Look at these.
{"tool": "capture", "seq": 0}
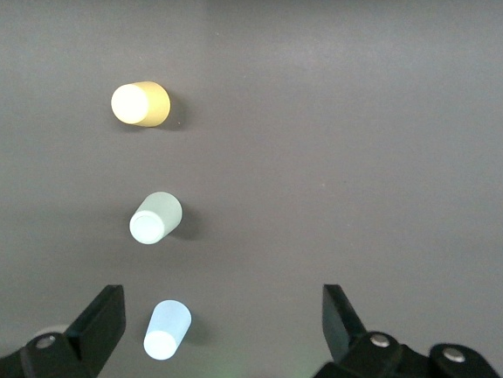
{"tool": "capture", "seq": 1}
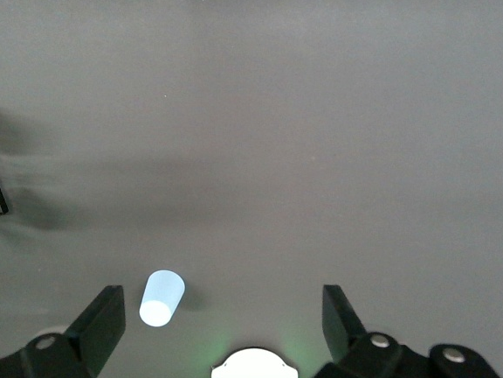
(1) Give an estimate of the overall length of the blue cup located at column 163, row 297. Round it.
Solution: It's about 10 cm long.
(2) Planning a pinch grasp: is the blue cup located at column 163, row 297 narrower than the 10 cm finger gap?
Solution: Yes.
